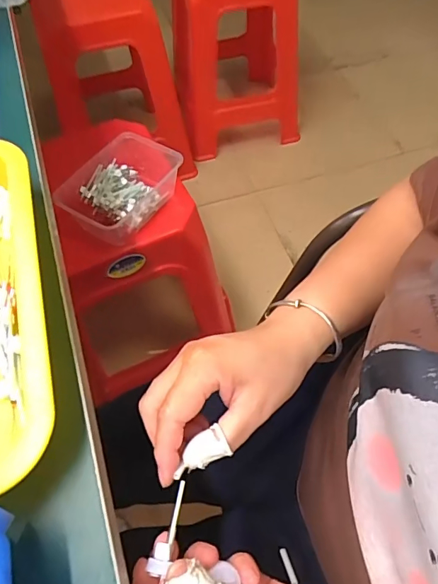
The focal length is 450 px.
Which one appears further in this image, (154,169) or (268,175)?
(268,175)

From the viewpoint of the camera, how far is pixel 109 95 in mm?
1469

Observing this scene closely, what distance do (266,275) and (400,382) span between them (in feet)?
3.123

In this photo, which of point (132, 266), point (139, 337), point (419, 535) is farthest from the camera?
point (139, 337)

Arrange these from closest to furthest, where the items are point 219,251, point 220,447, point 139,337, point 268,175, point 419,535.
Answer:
point 419,535
point 220,447
point 139,337
point 219,251
point 268,175

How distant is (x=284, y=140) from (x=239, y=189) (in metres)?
0.267

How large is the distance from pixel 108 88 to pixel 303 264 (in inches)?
46.24

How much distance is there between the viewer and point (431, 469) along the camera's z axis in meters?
0.209

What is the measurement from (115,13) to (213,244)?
22.88 inches

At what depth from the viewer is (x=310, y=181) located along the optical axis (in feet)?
4.417

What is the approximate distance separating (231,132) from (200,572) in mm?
1299

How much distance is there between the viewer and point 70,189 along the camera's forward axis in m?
0.639

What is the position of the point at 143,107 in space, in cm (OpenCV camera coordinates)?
(-24.7, -60.5, 152.2)

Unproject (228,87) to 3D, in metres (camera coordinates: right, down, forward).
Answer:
(0.035, -0.710, 1.599)

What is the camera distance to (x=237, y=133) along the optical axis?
1379mm

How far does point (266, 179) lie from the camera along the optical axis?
1.335 m

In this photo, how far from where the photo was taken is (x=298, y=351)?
0.306 m

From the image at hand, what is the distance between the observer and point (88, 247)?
65.7 centimetres

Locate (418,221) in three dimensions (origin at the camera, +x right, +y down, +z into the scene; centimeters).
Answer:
(16.5, -5.8, 36.8)

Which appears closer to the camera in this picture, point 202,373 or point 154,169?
point 202,373

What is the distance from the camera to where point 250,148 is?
1407 millimetres

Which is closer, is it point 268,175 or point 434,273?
point 434,273

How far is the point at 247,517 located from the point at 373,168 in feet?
3.770
